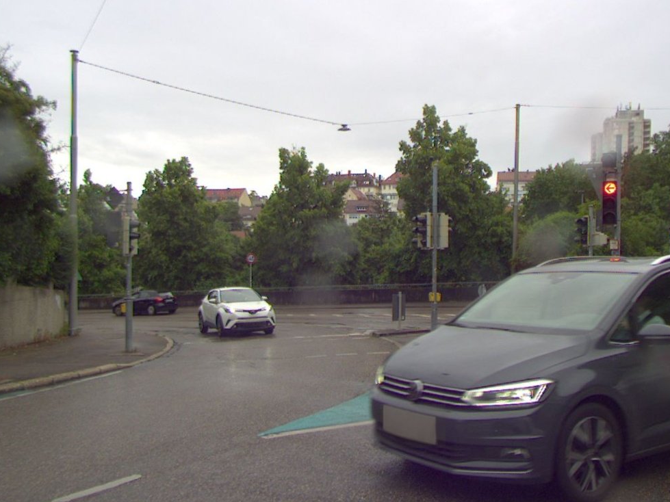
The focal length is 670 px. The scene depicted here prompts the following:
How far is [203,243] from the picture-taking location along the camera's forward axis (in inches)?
1771

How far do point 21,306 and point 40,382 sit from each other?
297 inches

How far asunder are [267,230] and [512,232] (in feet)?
48.1

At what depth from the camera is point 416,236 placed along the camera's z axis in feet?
56.3

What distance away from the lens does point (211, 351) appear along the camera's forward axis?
1527 cm

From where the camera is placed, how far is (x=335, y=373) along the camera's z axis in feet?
35.7

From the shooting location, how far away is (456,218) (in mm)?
34736

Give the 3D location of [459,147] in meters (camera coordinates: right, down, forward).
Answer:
(6.47, -5.16, 34.98)

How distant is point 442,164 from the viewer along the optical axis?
34.0 meters

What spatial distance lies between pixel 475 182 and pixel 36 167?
964 inches

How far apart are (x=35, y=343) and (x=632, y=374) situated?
15600 mm

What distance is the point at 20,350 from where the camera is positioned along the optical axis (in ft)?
50.1

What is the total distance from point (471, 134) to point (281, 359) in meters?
26.8

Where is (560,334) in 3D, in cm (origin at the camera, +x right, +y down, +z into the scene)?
(170, 61, 506)

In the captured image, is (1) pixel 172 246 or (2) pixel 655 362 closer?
(2) pixel 655 362

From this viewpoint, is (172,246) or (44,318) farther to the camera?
(172,246)

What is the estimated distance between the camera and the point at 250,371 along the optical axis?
11.5 m

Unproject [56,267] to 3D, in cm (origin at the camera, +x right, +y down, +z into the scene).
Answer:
(-805, 46, 1954)

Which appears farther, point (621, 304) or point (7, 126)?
point (7, 126)

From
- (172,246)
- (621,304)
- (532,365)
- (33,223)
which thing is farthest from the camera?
(172,246)

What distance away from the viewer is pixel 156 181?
46.4 meters

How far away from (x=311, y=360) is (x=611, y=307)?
22.3 ft

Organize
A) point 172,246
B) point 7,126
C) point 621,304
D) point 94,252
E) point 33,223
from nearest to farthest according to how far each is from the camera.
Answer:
point 621,304, point 7,126, point 33,223, point 172,246, point 94,252
